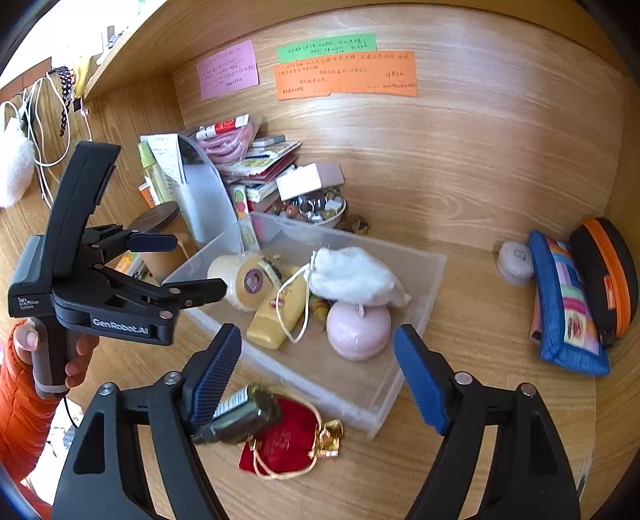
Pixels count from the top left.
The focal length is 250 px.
pixel of the wooden desk nook - <460, 168>
the spot at pixel <117, 352> distance to camera - 25.9 cm
farther from lens, the spot at pixel <329, 469> or the spot at pixel <174, 266> - The spot at pixel <174, 266>
